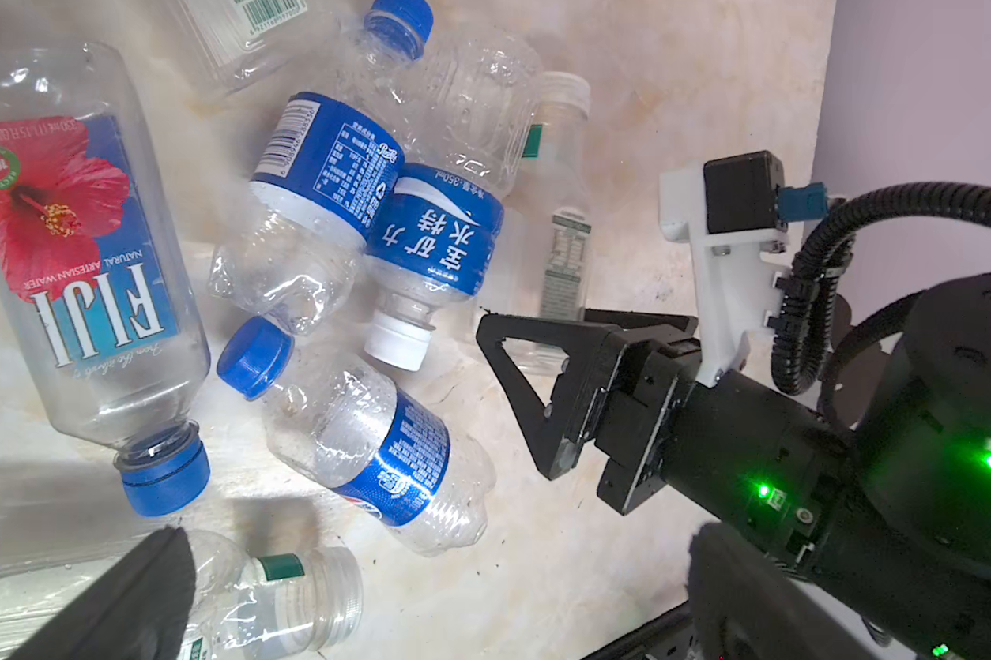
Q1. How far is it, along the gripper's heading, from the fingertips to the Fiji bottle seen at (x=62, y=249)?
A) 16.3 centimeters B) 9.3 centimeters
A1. B

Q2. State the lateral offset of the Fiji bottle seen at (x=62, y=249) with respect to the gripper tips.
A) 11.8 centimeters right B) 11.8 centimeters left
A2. B

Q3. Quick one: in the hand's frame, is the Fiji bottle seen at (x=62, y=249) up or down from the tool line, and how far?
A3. 1.4 centimeters up

